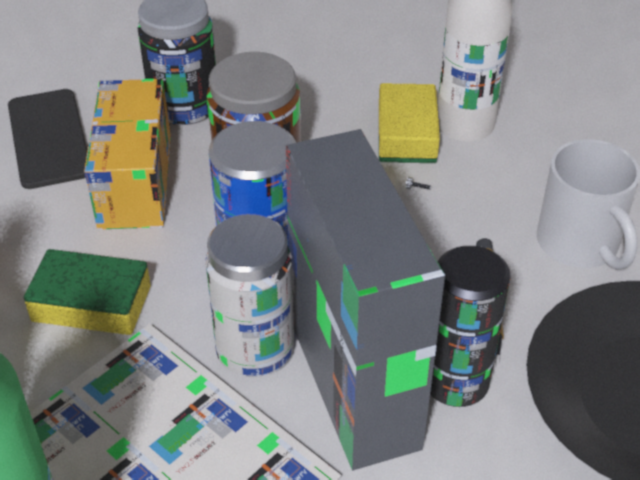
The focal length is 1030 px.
Depth comparison of the sponge near 408,123 and the box near 362,296: the farther is the sponge.
Of the jar near 251,294 and the spot at 76,59, the shallower in depth is the jar near 251,294.
The distance between the camera and the spot at 281,214 comes out to 0.878 m.
The spot at 263,131 is at a depth of 0.874 m.
Weighing the spot at 261,315 against the spot at 490,110 for camera distance, the nearer is the spot at 261,315.
The spot at 426,223 sits 0.953 m from the camera.
The spot at 304,136 lies at roughly 1.041 m from the camera.
